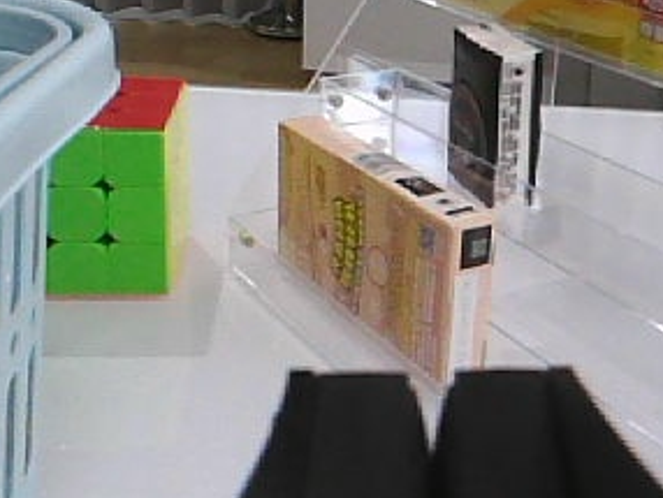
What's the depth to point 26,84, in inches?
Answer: 11.9 in
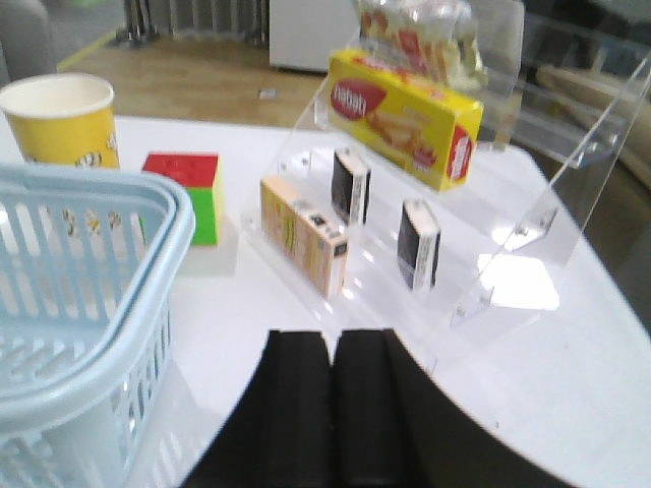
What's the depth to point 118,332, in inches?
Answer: 10.9 in
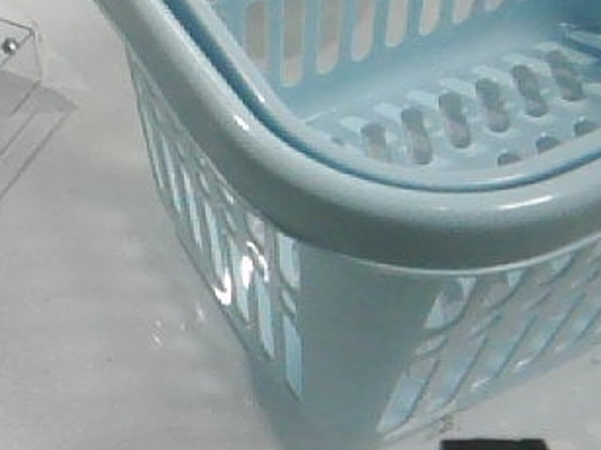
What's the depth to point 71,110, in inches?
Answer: 18.9 in
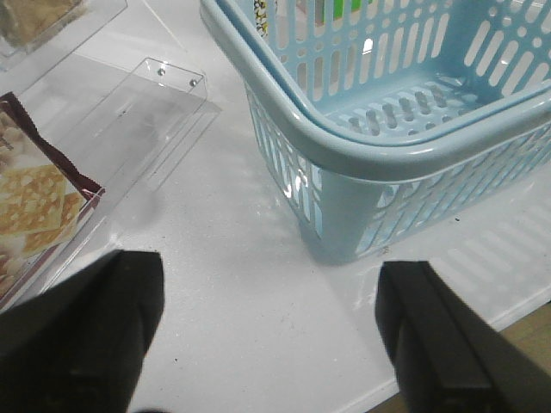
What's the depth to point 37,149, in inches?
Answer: 13.2 in
